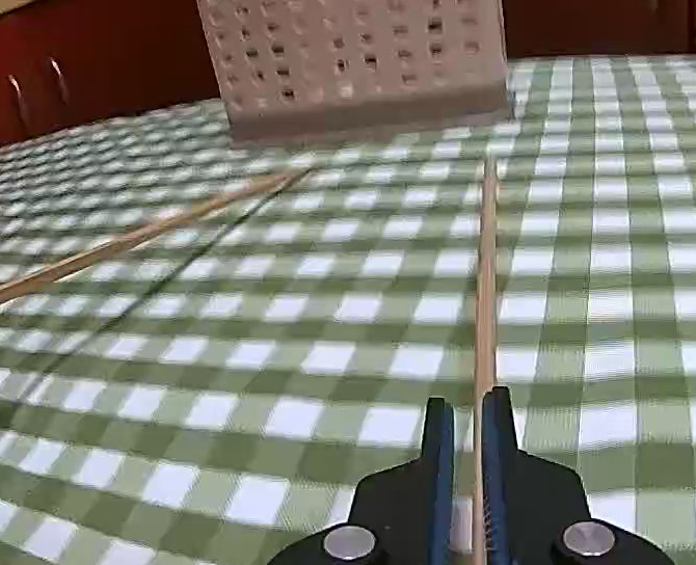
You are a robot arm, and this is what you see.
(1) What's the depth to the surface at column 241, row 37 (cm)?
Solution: About 37.0 centimetres
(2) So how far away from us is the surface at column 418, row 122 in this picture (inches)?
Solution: About 14.4 inches
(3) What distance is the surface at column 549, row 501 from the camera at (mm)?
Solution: About 90 millimetres
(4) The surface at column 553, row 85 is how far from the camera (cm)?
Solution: About 40.4 centimetres
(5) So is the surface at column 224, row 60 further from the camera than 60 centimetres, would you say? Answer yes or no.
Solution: No
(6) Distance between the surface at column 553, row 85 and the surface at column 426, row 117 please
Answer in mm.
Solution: About 108 millimetres
